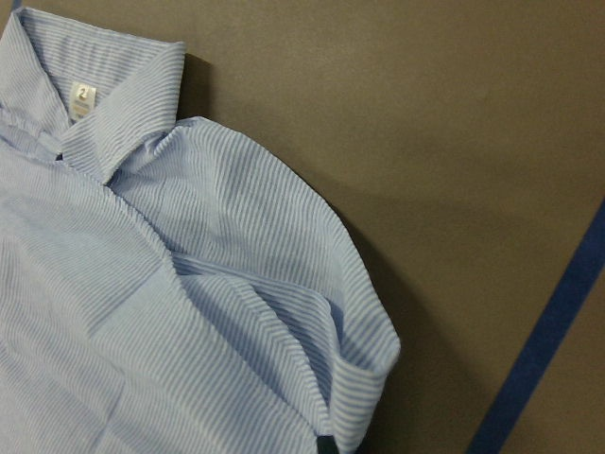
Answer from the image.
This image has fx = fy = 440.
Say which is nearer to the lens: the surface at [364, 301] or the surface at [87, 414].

surface at [364, 301]

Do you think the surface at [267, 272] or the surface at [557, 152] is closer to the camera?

surface at [557, 152]

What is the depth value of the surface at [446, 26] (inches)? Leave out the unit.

7.0

